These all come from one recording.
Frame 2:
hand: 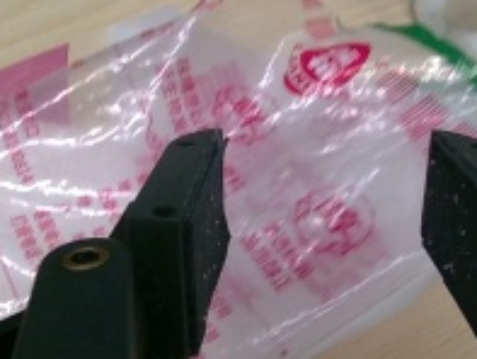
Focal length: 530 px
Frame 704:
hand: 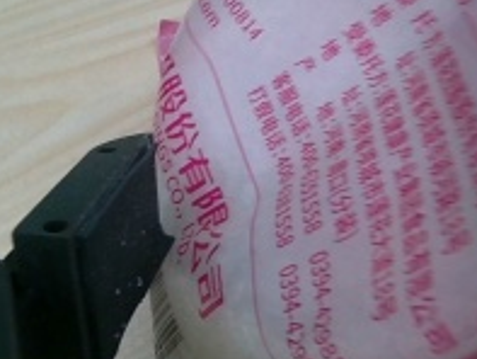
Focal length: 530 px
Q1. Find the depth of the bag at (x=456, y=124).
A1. Its depth is about 57 mm.

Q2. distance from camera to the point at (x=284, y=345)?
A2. It's about 68 mm away.

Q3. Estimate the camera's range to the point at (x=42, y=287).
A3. About 70 mm from the camera.

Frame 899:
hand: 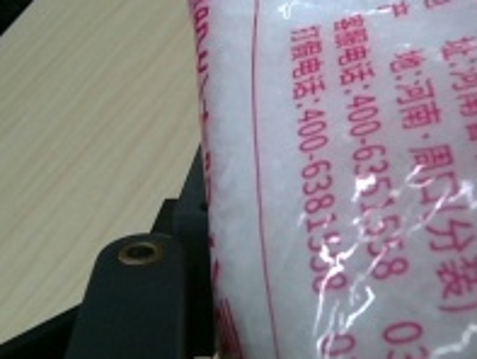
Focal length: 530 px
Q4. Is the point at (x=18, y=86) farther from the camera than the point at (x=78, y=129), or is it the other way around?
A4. I think the point at (x=18, y=86).

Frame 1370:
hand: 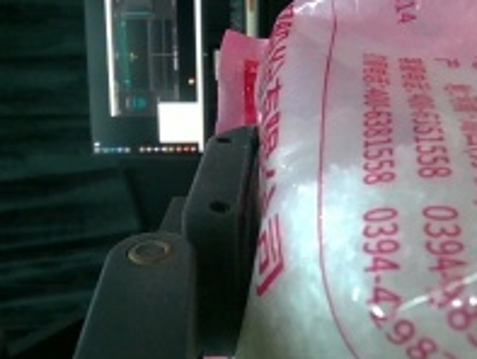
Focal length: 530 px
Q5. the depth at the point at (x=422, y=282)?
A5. 66 mm from the camera.

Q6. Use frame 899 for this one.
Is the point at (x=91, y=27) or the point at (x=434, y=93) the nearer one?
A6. The point at (x=434, y=93) is closer to the camera.

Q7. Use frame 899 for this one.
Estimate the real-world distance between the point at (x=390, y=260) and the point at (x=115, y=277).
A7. roughly 39 mm

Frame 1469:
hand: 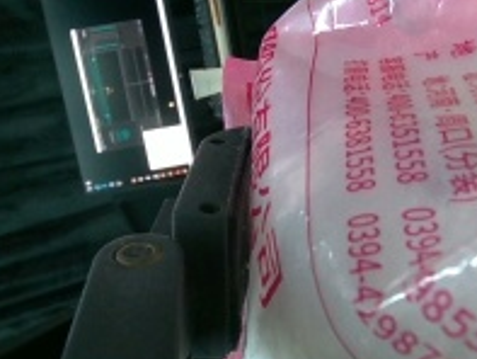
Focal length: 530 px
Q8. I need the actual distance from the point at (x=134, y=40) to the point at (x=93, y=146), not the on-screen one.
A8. Looks like 588 mm.

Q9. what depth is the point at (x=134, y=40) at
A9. 2641 mm from the camera.

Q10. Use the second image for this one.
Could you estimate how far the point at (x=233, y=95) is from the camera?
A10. Approximately 74 mm.

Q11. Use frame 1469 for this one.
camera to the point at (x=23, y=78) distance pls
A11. Around 2832 mm.

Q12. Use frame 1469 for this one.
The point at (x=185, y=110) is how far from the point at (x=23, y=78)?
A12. Just about 871 mm.

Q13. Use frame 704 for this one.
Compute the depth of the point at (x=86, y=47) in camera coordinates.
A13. I'd estimate 190 mm.

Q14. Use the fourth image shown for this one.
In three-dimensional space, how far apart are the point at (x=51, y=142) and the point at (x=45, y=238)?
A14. It comes to 589 mm.

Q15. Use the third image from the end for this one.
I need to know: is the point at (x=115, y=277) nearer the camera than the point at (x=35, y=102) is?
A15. yes

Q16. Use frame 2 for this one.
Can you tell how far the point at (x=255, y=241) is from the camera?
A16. Somewhere near 134 mm.

